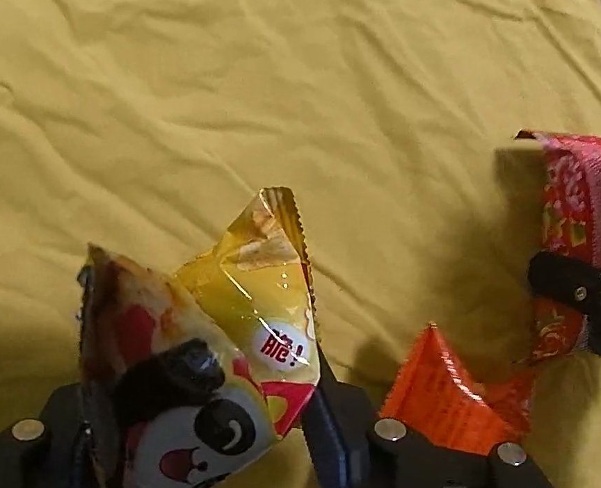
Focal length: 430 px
Input: Camera distance of point (117, 283)? Roughly is fine.
Output: Point (117, 283) has a depth from the camera of 6 centimeters.
Input: Camera distance of point (304, 213)? Roughly is fine.
Output: Point (304, 213) has a depth from the camera of 16 centimeters.
Input: Camera distance of point (219, 200)? Roughly is fine.
Output: Point (219, 200) has a depth from the camera of 15 centimeters.
Input: Camera distance of point (505, 85)? Roughly is fine.
Output: Point (505, 85) has a depth from the camera of 19 centimeters.
Input: Camera distance of point (467, 42)? Roughly is fine.
Output: Point (467, 42) has a depth from the camera of 19 centimeters.
Input: Camera distance of point (94, 30)? Roughly is fine.
Output: Point (94, 30) has a depth from the camera of 14 centimeters.
